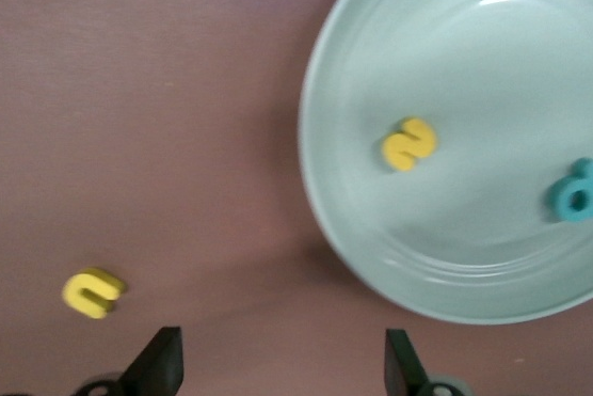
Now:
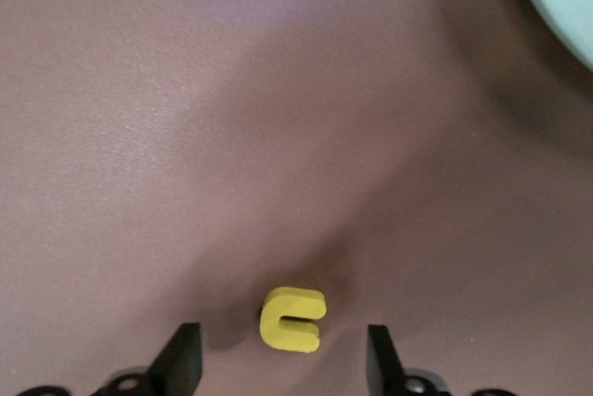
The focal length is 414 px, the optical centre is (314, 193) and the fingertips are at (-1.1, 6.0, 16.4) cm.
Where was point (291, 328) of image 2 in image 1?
[88, 298]
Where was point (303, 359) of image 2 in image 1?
[91, 320]
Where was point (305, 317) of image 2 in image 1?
[101, 295]
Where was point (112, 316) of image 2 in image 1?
out of view
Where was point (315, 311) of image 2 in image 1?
[109, 294]
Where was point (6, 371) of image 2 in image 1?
out of view
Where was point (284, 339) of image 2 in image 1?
[79, 303]
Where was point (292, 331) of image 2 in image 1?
[88, 300]
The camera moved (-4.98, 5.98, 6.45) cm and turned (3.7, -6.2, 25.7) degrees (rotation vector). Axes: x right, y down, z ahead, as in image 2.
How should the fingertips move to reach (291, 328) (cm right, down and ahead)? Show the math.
Match in image 1: (88, 298)
Lens distortion: small
Without the rotation = (88, 298) rotated by (-3.7, 6.2, -25.7) degrees = (208, 398)
Shift in x = 208 - 291 = -83 px
Pixels from centre = 208 - 314 = -106 px
Depth = (focal length × move right - pixels from centre × move ahead) / shift = (414 × (-4.98) - (-106) × 6.45) / (-83) = (-2061.72 - (-683.7)) / (-83) = -1378.02 / (-83) = 16.6 cm
Right of the camera = (x - centre x) × depth / focal length = (291 - 314) × 16.6 / 414 = -0.9 cm
Down from the camera = (y - centre y) × depth / focal length = (328 - 193) × 16.6 / 414 = 5.4 cm
From the fingertips = (right, down, depth) - fingertips = (-0.9, 5.4, 16.6) - (-1.1, 6.0, 16.4) = (0.2, -0.6, 0.2) cm
Between the fingers? yes
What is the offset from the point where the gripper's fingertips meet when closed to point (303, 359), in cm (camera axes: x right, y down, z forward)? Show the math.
Match in image 1: (91, 320)
Lens distortion: small
Without the rotation = (91, 320) rotated by (-3.7, 6.2, -25.7) degrees = (219, 417)
Shift in x = 219 - 303 = -84 px
Pixels from centre = 219 - 314 = -95 px
Depth = (focal length × move right - pixels from centre × move ahead) / shift = (414 × (-4.98) - (-95) × 6.45) / (-84) = (-2061.72 - (-612.75)) / (-84) = -1448.97 / (-84) = 17.2 cm
Right of the camera = (x - centre x) × depth / focal length = (303 - 314) × 17.2 / 414 = -0.5 cm
Down from the camera = (y - centre y) × depth / focal length = (359 - 193) × 17.2 / 414 = 6.9 cm
From the fingertips = (right, down, depth) - fingertips = (-0.5, 6.9, 17.2) - (-1.1, 6.0, 16.4) = (0.6, 0.9, 0.8) cm
Between the fingers? maybe
